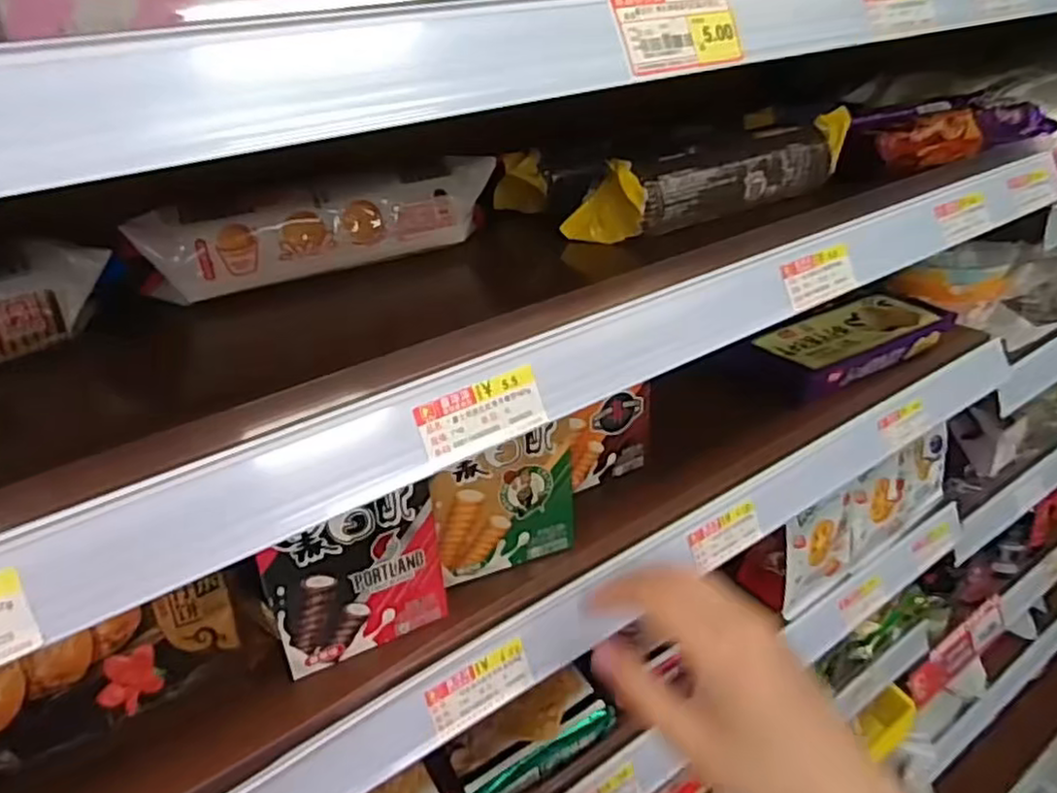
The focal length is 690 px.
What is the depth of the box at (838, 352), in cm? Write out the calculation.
Opposite edges: (761, 375), (934, 308)
True size: about 16.8 cm
Apparent size = sqrt((934 - 761)^2 + (375 - 308)^2) = 186 px
Distance from the camera = focal length * true size / apparent size = 690 * 16.8 / 186 = 62.3 cm
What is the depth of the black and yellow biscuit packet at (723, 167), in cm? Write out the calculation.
Opposite edges: (570, 213), (843, 146)
True size: about 20.0 cm
Apparent size = sqrt((843 - 570)^2 + (213 - 146)^2) = 281 px
Distance from the camera = focal length * true size / apparent size = 690 * 20.0 / 281 = 49.1 cm
